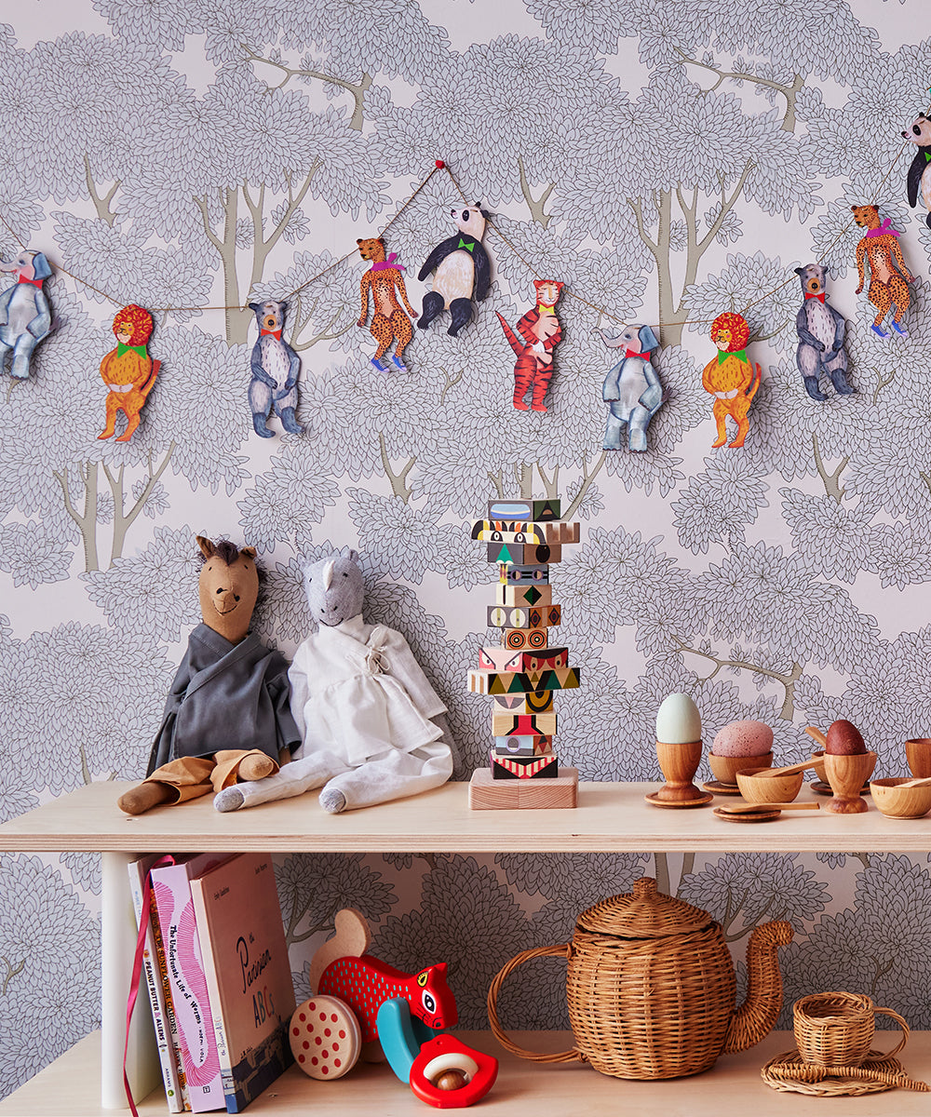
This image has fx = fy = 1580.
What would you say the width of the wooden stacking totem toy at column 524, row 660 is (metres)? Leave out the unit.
0.10
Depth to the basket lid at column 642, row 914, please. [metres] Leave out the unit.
1.50
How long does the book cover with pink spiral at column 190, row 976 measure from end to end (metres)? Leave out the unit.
0.23
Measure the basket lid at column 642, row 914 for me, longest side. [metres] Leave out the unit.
0.12
